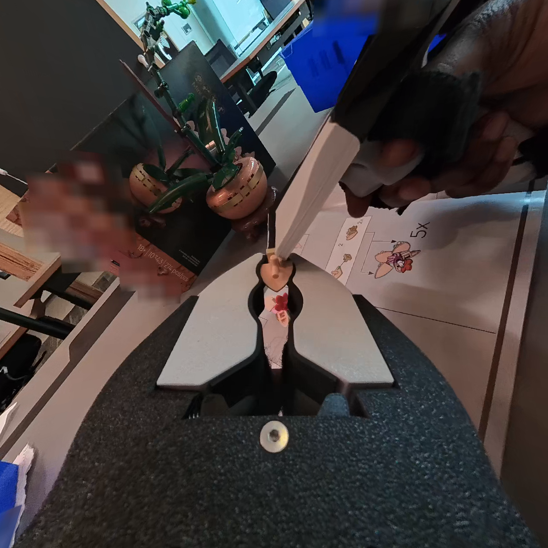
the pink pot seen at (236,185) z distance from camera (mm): 261
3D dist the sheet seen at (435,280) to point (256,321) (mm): 125
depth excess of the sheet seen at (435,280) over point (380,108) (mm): 63
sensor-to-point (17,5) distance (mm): 298
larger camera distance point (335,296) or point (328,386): point (335,296)
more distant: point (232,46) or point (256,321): point (232,46)
